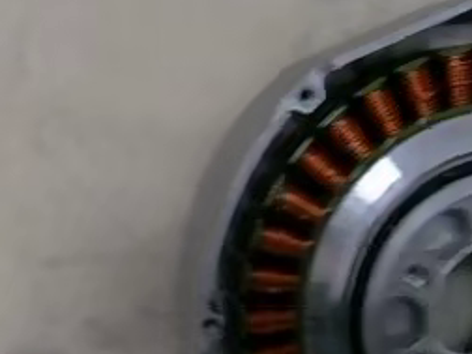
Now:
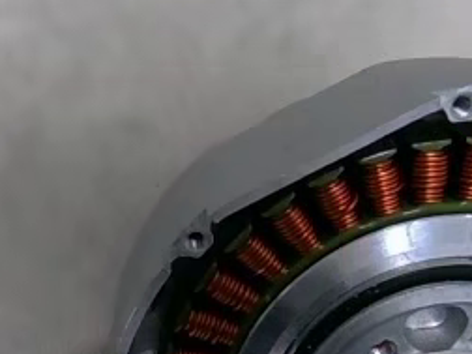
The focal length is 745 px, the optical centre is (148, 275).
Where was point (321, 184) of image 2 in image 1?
moved
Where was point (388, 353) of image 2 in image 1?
moved
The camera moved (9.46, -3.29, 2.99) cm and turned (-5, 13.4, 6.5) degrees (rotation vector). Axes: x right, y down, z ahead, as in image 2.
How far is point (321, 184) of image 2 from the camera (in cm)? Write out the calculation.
Same point in image 1: it moved, so can't triangulate
Depth by eye: about 8.5 cm
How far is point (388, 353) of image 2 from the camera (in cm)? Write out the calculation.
Same point in image 1: it moved, so can't triangulate
Depth by eye: about 9.4 cm
